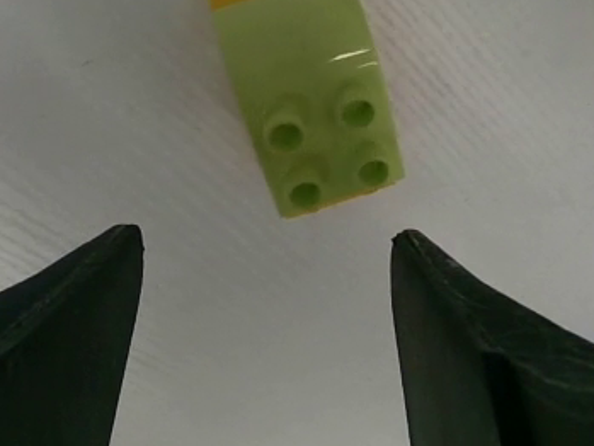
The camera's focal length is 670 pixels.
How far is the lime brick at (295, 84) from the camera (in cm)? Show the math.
Physical size ≈ 3.2 cm
Opposite edges: (238, 104), (379, 57)
Size in the image = √((379 - 238)² + (104 - 57)²) = 149 px
Depth = focal length · physical size / size in the image = 670 · 3.2 / 149 = 14.4 cm
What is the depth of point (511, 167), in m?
0.207
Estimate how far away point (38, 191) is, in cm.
18.6
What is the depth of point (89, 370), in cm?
11.3
